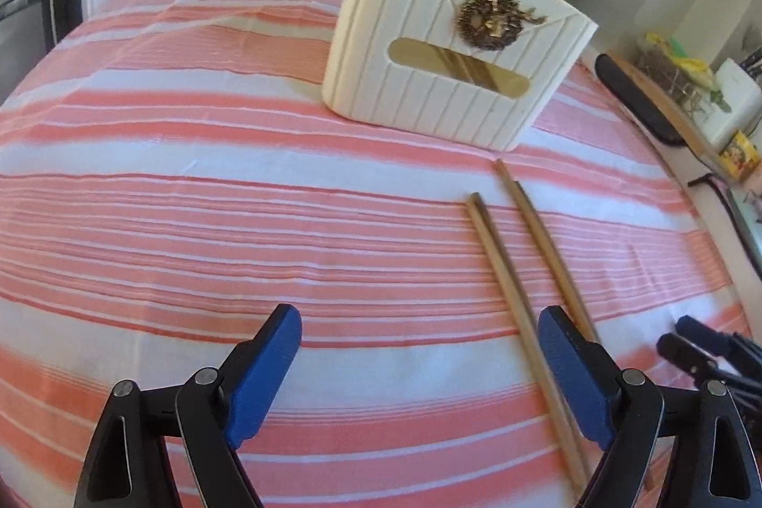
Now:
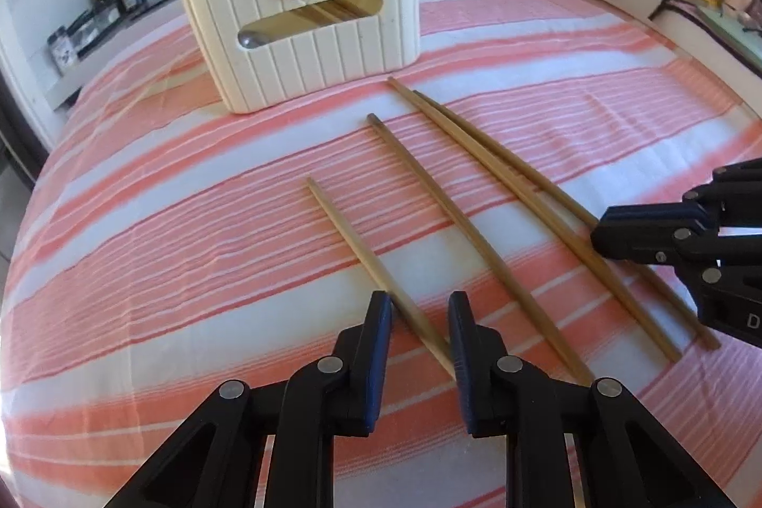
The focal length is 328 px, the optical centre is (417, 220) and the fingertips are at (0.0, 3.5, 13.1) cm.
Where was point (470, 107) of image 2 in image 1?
[552, 224]
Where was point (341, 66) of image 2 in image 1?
[458, 124]
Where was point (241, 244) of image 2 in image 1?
[326, 275]
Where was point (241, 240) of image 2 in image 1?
[326, 270]
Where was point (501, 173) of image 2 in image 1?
[570, 299]
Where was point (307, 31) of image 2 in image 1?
[453, 77]
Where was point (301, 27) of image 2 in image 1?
[435, 64]
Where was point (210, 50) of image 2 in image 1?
[352, 37]
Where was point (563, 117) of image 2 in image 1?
[612, 261]
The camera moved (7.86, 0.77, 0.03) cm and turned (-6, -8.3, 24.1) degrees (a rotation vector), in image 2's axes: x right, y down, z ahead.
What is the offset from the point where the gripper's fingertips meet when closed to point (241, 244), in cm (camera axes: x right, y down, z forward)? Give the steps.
Match in image 1: (326, 275)
Lens distortion: too large to triangulate
Depth ≈ 14.6 cm
Right of the camera ≈ -8.7 cm
Down from the camera ≈ 1.2 cm
Offset = (right, down, depth) - fingertips = (-8.7, 1.2, 14.6) - (0.0, 3.5, 13.1) = (-8.7, -2.3, 1.5) cm
Between the fingers? no
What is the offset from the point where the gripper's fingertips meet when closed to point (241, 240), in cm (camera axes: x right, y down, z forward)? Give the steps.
Match in image 1: (326, 270)
Lens distortion: too large to triangulate
Depth ≈ 14.7 cm
Right of the camera ≈ -8.9 cm
Down from the camera ≈ 1.0 cm
Offset = (right, down, depth) - fingertips = (-8.9, 1.0, 14.7) - (0.0, 3.5, 13.1) = (-8.9, -2.5, 1.6) cm
Between the fingers? no
